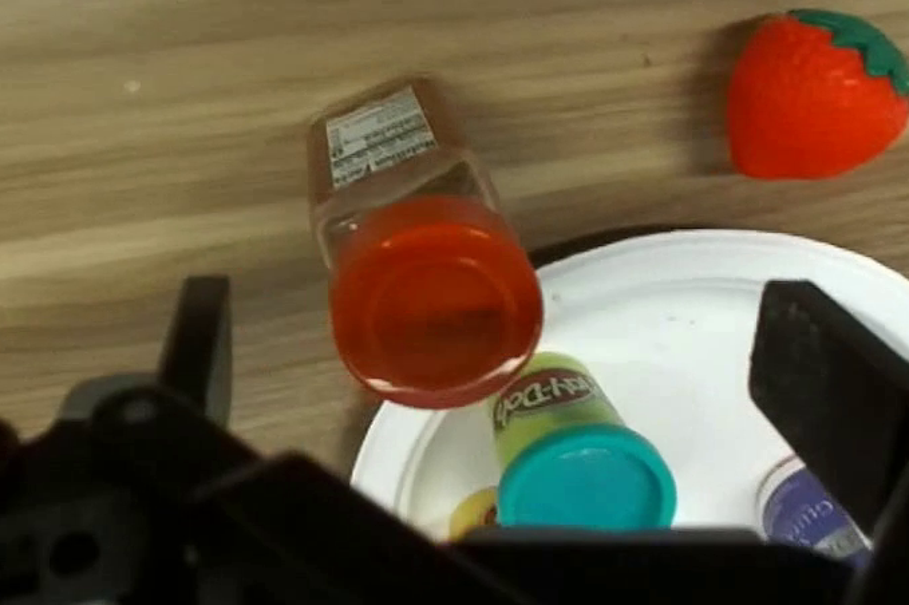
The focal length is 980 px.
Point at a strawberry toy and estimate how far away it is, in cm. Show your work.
Position in the image: (815, 101)
Edges: (819, 10), (819, 178)
Apparent size = 178 - 10 = 168 px
Actual size ≈ 4.5 cm
Depth = focal length × actual size / apparent size = 980 × 4.5 / 168 = 26.2 cm
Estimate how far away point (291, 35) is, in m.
0.29
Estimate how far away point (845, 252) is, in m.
0.29
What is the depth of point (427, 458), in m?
0.33
